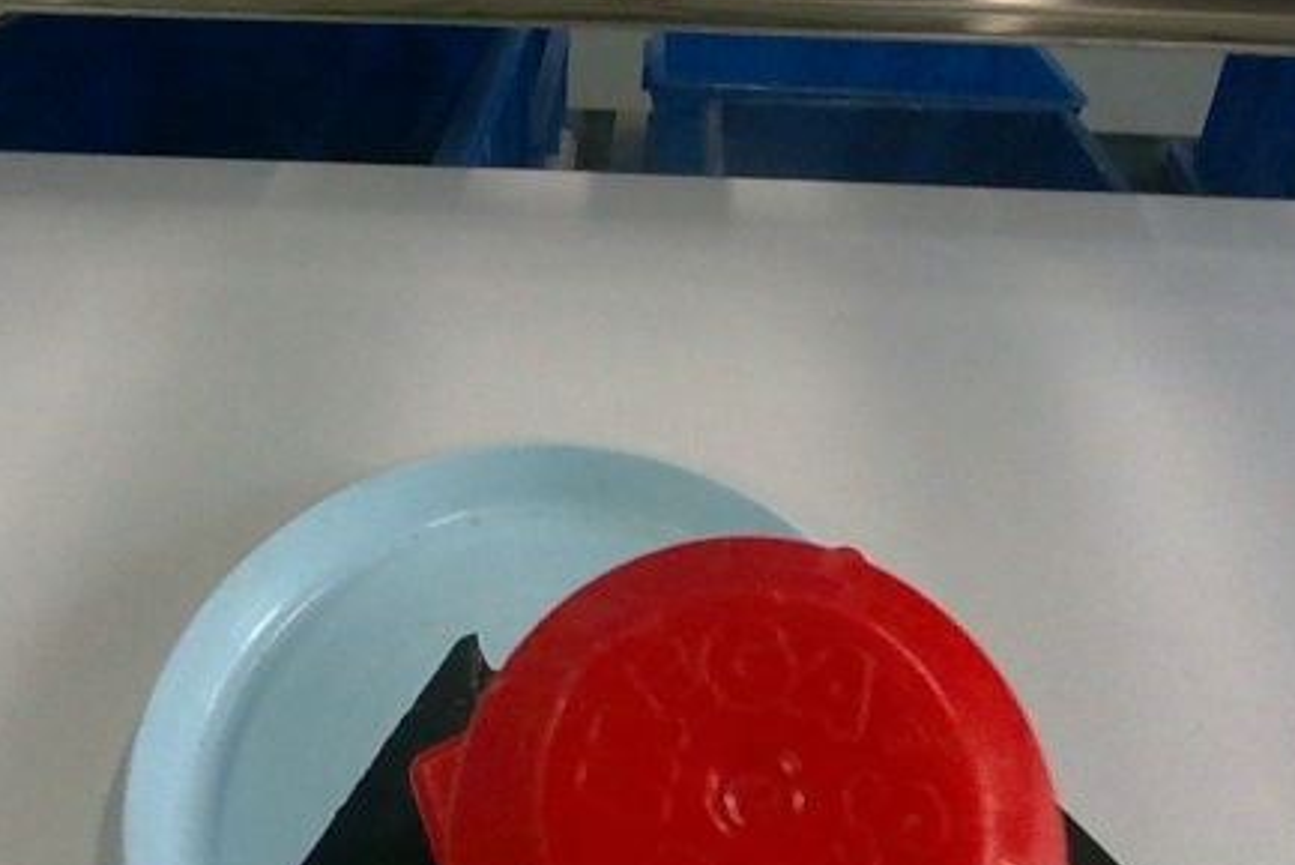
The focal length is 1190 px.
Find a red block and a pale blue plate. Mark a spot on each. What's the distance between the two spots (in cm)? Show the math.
Red block: at (761, 833), depth ≈ 6.1 cm
Pale blue plate: at (321, 683), depth ≈ 29.8 cm
Difference across the image ≈ 8.8 cm
Depth difference = 29.8 − 6.1 = 23.7 cm
Straight-line distance = √(difference across the image² + depth difference²) = √(8.8² + 23.7²) = 25.3 cm
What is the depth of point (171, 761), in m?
0.273
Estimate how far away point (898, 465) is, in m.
0.368
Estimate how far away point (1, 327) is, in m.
0.407
